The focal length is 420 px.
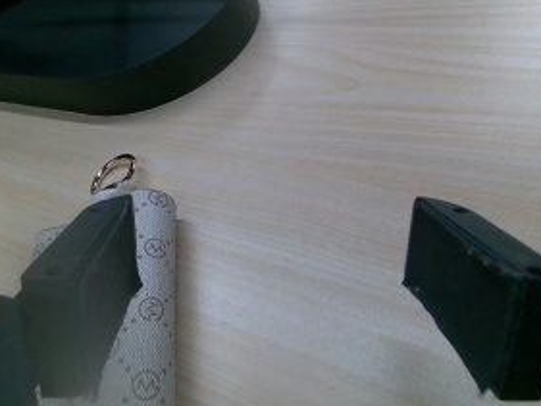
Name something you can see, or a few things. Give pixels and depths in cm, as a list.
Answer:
- tray [116, 89]: 22.3 cm
- key pouch [149, 320]: 13.8 cm

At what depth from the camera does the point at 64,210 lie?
206 millimetres

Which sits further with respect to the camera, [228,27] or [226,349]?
[228,27]

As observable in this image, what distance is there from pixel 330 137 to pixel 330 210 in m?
0.040

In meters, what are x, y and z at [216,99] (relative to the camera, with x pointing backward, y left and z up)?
(-0.228, 0.030, 0.057)

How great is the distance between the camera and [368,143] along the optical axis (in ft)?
0.621

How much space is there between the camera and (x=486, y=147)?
0.176 meters

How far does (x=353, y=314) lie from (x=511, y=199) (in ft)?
0.239

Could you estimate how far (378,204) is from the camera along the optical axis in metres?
0.171

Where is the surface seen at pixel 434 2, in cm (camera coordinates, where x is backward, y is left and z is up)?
(-23.3, -8.8, 10.9)

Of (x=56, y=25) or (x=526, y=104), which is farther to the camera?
(x=56, y=25)

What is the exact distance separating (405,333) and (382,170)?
0.068 metres

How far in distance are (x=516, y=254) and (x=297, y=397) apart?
3.54 inches

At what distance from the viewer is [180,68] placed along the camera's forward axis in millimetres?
223

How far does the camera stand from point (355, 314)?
149 millimetres

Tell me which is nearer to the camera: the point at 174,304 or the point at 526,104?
the point at 174,304

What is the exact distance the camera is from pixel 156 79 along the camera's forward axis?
0.729 feet

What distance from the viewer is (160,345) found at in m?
0.136
